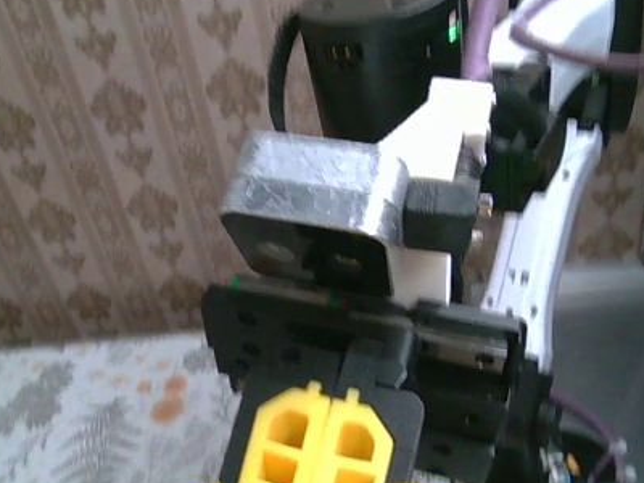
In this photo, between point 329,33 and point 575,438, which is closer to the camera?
point 329,33

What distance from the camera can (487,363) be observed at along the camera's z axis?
193 millimetres

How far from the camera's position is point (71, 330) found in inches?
36.16

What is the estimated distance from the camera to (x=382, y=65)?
0.21 metres

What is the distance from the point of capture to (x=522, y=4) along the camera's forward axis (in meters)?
0.46

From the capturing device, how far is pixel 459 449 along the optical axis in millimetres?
209

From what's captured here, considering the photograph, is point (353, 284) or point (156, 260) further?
point (156, 260)

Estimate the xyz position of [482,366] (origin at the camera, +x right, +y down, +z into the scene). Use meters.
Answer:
(0.050, 0.039, 0.195)

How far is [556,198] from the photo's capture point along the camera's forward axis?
0.50m

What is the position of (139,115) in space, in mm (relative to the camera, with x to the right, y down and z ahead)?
(-214, -147, 735)

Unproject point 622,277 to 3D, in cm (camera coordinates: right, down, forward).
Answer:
(37.4, 4.6, 79.2)

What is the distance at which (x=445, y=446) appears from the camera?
0.708 ft

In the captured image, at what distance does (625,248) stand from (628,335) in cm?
14.4

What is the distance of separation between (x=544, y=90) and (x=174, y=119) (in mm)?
494

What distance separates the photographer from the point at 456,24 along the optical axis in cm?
21.8

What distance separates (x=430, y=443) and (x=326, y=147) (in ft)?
0.39

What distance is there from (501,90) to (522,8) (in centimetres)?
17.5

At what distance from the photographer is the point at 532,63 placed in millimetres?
355

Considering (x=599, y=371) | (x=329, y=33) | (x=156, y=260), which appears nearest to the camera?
(x=329, y=33)

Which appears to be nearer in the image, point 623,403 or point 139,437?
point 623,403

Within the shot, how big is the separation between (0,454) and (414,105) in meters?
0.68

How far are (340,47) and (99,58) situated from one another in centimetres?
57.1

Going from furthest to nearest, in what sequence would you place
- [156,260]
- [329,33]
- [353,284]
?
[156,260] → [329,33] → [353,284]
